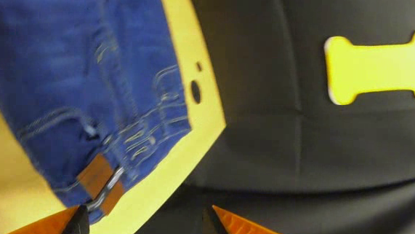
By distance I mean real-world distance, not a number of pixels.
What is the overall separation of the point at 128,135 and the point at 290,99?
423 millimetres

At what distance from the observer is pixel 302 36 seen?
47.6 cm

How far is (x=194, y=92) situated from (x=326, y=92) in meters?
0.321

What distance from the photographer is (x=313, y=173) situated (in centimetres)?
60.2

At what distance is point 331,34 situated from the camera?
43.4cm

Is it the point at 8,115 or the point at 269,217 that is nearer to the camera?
the point at 8,115

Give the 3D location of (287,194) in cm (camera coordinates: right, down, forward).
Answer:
(25.9, 26.1, 65.0)

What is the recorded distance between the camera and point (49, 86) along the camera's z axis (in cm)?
18.9

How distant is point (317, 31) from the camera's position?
45.2 centimetres

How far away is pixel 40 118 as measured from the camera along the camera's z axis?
0.179 meters

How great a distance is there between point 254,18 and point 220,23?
9.3 cm

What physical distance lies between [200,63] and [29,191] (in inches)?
18.45

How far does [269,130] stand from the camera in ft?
2.040

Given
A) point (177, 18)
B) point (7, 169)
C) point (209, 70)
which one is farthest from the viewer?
point (209, 70)

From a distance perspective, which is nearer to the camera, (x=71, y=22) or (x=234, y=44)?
(x=71, y=22)

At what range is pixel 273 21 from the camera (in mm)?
482

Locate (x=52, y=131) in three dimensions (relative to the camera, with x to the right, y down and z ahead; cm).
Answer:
(-14.9, 1.8, 18.9)

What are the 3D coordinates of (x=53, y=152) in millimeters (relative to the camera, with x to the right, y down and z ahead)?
(-147, 43, 189)

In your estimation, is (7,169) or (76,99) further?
(76,99)

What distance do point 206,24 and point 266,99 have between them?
0.867 ft

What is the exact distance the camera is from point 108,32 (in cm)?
26.6

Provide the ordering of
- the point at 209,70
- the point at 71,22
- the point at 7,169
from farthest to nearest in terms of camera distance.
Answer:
the point at 209,70 > the point at 71,22 > the point at 7,169

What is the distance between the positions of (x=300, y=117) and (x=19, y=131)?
22.77 inches
